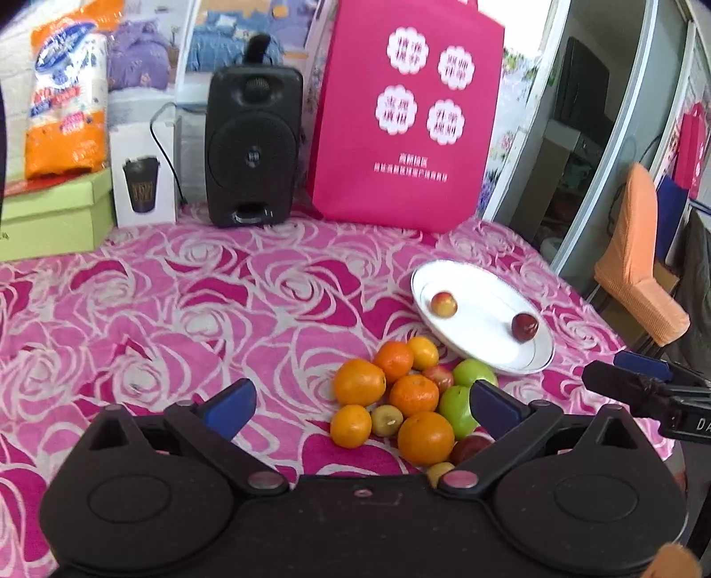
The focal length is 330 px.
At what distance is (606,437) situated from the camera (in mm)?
73

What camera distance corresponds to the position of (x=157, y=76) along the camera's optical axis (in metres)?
0.328

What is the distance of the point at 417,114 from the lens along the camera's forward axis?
1.401ft

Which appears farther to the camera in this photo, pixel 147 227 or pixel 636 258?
pixel 636 258

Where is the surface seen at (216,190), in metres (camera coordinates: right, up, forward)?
(-0.192, 0.148, 0.384)

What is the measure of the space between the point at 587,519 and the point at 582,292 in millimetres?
1463

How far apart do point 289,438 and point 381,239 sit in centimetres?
33.6

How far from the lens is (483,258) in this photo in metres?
0.532

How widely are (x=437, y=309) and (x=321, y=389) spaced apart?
17.3cm

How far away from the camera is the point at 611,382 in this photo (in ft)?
0.525

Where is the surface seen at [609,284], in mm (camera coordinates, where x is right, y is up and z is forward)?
(872, 70, 938)

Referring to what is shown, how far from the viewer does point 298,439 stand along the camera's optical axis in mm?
223

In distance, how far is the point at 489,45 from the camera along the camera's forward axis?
39.0 cm

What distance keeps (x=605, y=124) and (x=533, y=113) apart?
183.8 cm

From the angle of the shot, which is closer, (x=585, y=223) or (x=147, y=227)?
(x=147, y=227)

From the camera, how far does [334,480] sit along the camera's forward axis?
0.061 m

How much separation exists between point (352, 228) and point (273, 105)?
0.712ft

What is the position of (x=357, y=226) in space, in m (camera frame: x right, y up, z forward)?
(-0.009, 0.118, 0.495)

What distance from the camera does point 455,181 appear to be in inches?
19.79

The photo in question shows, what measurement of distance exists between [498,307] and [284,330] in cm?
29.4

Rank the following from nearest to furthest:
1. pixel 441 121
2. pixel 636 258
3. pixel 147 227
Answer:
pixel 147 227, pixel 441 121, pixel 636 258

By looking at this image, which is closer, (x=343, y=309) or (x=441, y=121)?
(x=343, y=309)

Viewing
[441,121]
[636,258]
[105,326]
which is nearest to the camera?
[105,326]
